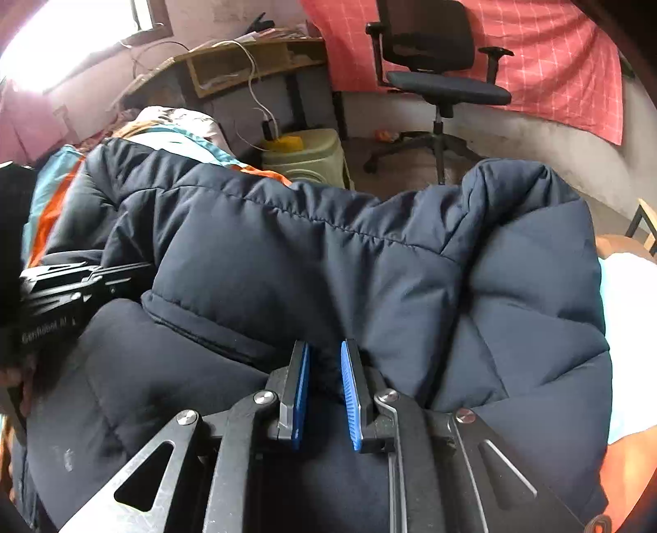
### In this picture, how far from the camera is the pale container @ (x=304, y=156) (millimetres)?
648

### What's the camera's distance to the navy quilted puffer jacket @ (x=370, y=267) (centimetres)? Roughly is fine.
12

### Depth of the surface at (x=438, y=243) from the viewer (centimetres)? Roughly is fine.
12

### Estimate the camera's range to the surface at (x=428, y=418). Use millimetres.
70

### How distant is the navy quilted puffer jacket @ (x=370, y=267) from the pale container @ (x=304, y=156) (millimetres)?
641

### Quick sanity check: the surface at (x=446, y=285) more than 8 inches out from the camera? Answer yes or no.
no

